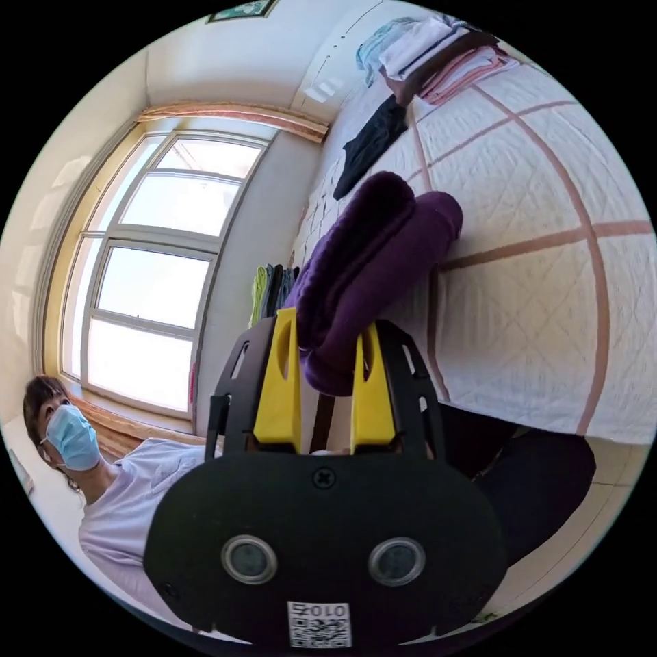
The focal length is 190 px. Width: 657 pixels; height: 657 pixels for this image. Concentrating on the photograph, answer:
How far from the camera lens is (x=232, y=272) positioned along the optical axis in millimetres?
1047

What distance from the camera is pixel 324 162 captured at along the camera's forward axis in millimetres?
937

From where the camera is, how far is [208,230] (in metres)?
1.11

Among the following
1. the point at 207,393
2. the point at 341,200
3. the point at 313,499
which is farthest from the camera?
the point at 207,393

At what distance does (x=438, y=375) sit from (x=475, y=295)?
95 millimetres

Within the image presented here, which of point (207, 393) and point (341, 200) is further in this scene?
point (207, 393)

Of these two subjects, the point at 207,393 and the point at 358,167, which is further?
the point at 207,393

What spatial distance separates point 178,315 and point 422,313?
4.722ft

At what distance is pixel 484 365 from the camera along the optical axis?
13.3 centimetres

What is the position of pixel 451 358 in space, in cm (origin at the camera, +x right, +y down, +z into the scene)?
(12.3, 2.4, 16.6)

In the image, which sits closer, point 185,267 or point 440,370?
point 440,370

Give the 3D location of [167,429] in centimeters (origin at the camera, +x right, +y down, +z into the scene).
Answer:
(-99.8, 59.5, 86.8)

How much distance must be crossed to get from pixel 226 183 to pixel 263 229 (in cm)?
65.4

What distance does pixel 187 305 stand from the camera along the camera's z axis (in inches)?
43.74

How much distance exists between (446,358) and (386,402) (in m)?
0.14

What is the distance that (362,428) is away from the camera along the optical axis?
0.203 feet

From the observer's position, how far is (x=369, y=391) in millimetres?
72

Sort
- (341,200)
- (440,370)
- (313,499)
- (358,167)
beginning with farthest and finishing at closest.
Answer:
1. (341,200)
2. (358,167)
3. (440,370)
4. (313,499)

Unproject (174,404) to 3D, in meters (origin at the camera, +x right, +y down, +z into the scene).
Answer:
(-1.090, 0.498, 1.067)

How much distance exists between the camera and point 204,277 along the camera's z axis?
1.14 m

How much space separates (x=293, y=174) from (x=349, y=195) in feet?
3.65

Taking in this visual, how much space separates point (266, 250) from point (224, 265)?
27.5 centimetres

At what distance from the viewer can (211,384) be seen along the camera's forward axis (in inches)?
40.04
